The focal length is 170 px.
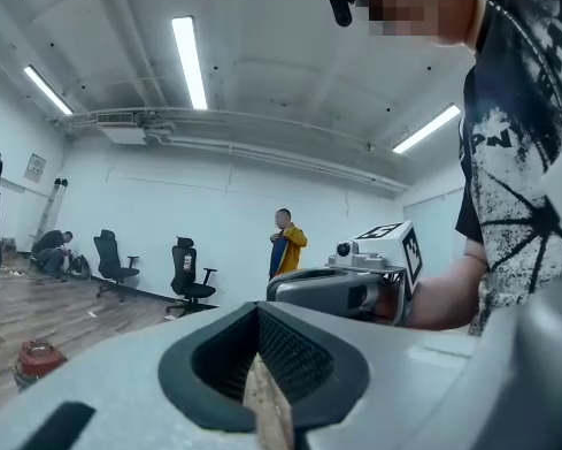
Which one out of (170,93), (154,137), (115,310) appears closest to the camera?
(115,310)

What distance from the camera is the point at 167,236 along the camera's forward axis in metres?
2.62

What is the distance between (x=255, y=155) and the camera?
9.288 feet

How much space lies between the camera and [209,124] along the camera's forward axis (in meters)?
2.87

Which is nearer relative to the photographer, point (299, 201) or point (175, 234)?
point (175, 234)

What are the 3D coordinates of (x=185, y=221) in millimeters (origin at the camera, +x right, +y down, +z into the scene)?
(-1663, -55, 2750)

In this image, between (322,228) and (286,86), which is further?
(322,228)

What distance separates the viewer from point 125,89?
1.76 m

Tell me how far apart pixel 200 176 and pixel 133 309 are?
248.2 cm

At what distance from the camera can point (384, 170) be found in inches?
148.64

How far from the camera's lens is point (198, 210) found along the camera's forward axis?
9.318 feet

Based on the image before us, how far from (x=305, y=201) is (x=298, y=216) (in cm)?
34.1

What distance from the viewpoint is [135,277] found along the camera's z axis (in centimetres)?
235.1

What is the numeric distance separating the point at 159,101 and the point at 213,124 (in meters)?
1.11

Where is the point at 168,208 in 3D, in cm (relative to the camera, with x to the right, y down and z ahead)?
(-200.4, -28.5, 269.5)

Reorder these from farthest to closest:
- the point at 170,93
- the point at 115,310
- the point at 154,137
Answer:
the point at 154,137
the point at 170,93
the point at 115,310

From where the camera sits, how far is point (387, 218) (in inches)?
151.72

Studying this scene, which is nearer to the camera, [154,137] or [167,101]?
[167,101]

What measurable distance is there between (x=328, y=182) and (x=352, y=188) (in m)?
0.60

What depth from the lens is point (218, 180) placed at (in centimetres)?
302.3

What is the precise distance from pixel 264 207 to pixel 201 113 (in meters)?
2.07

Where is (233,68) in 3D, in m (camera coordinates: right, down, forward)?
(-0.636, -2.403, 2.029)

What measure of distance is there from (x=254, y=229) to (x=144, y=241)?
2020 millimetres
